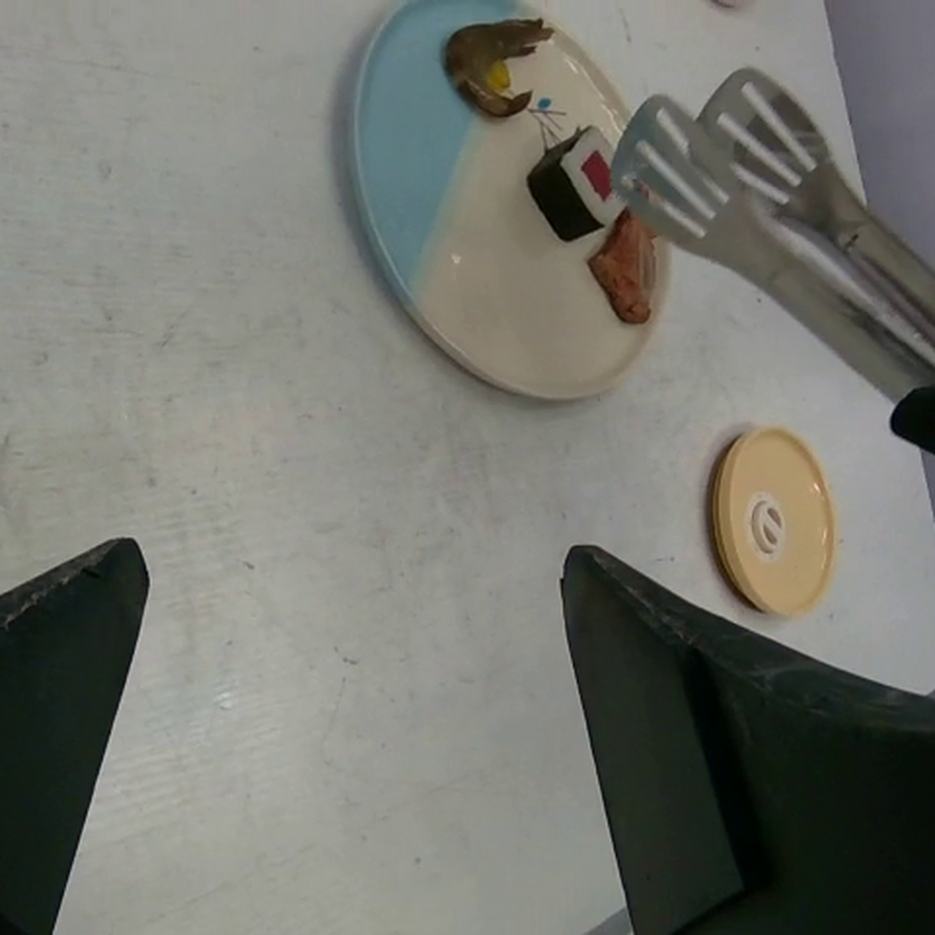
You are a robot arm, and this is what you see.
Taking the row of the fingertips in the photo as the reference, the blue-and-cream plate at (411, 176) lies above it.
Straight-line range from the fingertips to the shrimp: 323 mm.
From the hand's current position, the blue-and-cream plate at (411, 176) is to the right.
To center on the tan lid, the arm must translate right.
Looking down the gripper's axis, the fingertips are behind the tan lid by 186 mm.
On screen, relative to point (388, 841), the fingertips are higher.
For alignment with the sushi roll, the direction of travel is right.
